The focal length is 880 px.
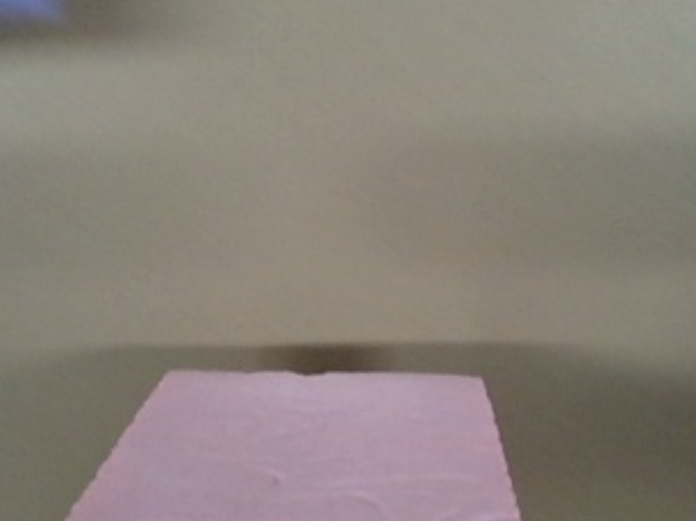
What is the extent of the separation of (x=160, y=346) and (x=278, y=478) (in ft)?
0.29

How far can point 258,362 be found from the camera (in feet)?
0.69

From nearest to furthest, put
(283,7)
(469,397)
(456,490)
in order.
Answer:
(456,490)
(469,397)
(283,7)

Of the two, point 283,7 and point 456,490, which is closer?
point 456,490

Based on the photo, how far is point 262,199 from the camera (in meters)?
0.20

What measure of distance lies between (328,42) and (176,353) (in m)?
0.08

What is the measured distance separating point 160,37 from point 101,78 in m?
0.02

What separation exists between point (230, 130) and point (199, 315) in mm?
43

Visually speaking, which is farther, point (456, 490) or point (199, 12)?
point (199, 12)

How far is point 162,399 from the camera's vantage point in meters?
0.16

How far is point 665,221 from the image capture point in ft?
0.66

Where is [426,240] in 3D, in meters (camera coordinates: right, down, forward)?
(0.018, -0.005, 0.203)

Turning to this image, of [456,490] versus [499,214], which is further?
[499,214]

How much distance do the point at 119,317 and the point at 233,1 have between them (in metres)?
0.08

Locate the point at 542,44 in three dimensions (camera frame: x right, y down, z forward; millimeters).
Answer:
(43, -47, 194)

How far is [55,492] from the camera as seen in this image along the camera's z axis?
0.22m

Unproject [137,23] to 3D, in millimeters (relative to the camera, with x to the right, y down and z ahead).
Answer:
(-46, -51, 195)

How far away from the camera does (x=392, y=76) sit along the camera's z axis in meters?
0.20

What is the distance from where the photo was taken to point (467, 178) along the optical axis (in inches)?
7.87

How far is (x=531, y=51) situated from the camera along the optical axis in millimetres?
195

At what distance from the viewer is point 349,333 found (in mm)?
207

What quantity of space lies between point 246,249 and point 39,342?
0.179 feet

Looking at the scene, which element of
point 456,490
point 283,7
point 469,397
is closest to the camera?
point 456,490
